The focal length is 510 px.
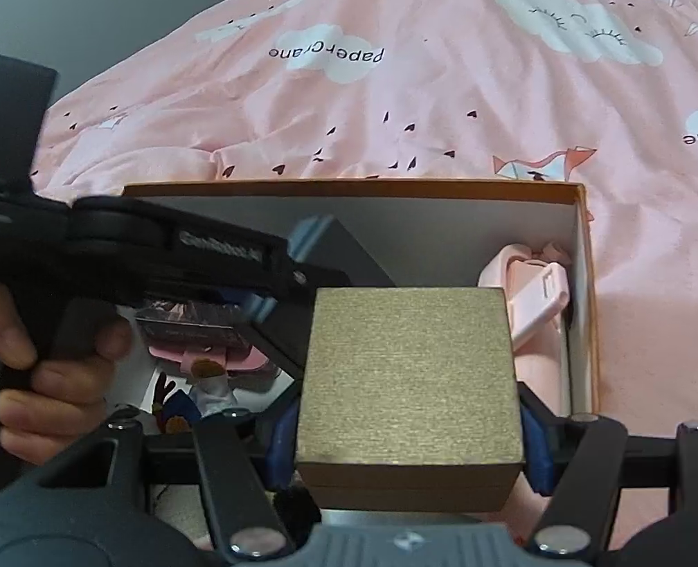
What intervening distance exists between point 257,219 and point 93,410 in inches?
6.83

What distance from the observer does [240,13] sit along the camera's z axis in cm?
90.7

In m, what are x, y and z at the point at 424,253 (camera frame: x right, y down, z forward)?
(0.046, -0.018, 0.311)

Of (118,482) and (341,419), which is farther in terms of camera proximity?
(341,419)

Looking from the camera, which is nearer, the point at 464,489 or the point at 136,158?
the point at 464,489

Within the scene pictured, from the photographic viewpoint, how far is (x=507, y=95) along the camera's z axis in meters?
0.495

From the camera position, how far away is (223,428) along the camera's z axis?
0.322 feet

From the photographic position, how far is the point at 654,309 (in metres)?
0.269

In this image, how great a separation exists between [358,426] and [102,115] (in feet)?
2.375

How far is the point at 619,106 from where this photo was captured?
1.510 ft

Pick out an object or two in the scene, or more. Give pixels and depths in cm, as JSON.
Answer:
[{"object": "pink duvet", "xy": [559, 78], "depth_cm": 50.0}, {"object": "gold box", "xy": [410, 391], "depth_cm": 11.6}]

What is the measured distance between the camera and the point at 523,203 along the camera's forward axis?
10.28 inches

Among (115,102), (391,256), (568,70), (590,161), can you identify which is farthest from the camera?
(115,102)

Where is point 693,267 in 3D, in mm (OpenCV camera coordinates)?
(214, -9, 274)

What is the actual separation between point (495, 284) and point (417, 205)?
0.065 meters

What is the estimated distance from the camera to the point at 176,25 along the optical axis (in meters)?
1.663

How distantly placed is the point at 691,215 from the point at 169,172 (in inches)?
16.69

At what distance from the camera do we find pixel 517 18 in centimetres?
58.8
